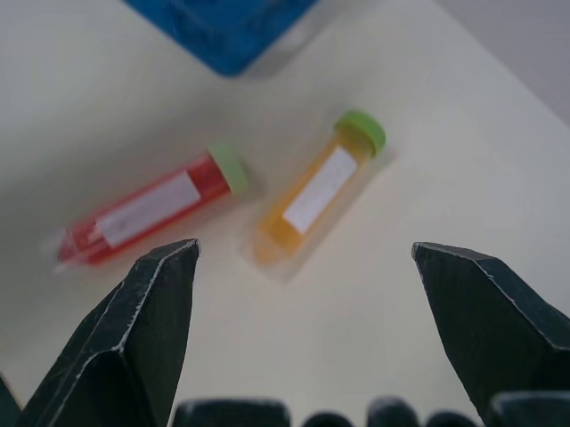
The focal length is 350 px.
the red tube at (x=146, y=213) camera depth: 19.6 cm.
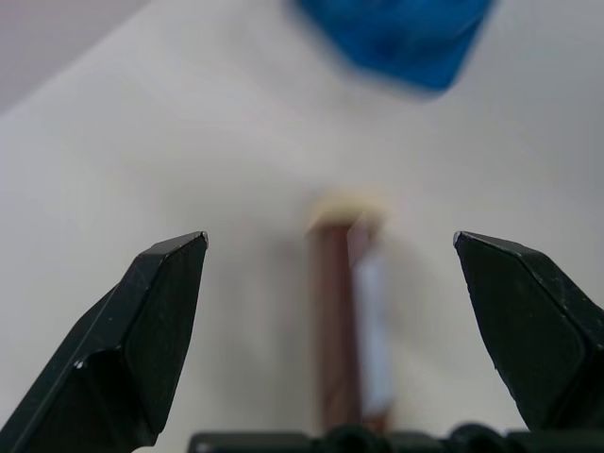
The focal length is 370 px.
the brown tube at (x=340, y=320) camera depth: 14.7 cm.
